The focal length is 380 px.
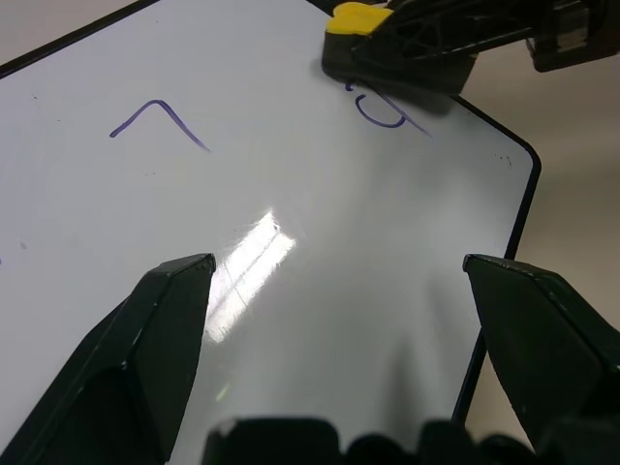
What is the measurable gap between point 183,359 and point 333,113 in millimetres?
135

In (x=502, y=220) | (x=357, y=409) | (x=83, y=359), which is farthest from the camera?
(x=502, y=220)

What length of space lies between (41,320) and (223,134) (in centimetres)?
9.2

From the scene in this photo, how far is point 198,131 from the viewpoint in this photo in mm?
153

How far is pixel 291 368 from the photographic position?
0.12 meters

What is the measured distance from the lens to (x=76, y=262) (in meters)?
0.12

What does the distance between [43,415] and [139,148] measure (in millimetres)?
109

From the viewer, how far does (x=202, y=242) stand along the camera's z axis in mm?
132

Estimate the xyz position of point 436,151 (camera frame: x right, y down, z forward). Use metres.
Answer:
(0.061, -0.040, 0.184)

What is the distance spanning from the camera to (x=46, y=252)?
115 millimetres

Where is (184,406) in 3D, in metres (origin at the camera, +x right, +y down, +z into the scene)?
(-0.027, 0.037, 0.080)

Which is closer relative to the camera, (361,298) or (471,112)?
(361,298)

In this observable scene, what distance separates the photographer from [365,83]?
0.628 feet

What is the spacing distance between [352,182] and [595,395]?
116mm

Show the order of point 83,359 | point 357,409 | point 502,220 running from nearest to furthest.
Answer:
point 83,359 < point 357,409 < point 502,220

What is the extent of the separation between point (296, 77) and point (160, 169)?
0.272 feet

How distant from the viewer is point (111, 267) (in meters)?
0.12

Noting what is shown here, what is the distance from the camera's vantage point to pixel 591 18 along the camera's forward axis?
0.13 metres

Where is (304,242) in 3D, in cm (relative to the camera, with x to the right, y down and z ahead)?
(-0.2, 0.3, 14.3)

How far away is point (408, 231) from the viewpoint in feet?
0.52

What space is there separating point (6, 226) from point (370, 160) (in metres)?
0.14

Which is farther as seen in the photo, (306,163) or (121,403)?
(306,163)

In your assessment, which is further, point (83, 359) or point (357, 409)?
point (357, 409)
